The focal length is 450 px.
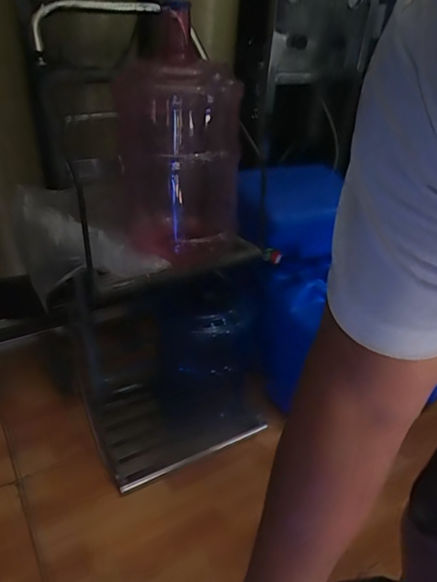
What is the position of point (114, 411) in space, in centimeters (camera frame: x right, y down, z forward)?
(-30.5, 35.5, 134.0)

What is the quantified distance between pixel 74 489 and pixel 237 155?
0.915 metres

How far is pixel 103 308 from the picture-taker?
1282mm

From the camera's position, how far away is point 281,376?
1360 mm

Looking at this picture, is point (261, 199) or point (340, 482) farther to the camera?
point (261, 199)

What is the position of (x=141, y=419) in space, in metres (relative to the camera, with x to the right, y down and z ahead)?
(-0.226, 0.379, 1.336)

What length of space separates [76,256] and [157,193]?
0.305 meters

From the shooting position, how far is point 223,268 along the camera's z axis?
112.3 centimetres

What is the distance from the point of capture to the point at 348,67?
1580 mm

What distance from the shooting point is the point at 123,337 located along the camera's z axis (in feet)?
4.784

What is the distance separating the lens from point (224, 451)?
50.87 inches

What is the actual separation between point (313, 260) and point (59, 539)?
97.0cm

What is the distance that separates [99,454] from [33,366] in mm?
365

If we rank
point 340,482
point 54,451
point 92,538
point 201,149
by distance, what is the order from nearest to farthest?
point 340,482 → point 201,149 → point 92,538 → point 54,451

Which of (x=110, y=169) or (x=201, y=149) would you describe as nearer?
(x=201, y=149)

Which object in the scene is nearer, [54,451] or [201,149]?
[201,149]

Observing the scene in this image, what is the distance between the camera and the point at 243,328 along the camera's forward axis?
116.5 cm

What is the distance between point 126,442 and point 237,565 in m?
0.430

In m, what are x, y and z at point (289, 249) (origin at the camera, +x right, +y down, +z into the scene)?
(0.204, -0.120, 1.302)

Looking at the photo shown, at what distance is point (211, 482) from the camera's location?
1.223 m

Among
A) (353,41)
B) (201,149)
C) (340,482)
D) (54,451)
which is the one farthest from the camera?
(353,41)

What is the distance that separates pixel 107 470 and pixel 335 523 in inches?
38.50

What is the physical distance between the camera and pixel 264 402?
1.365m
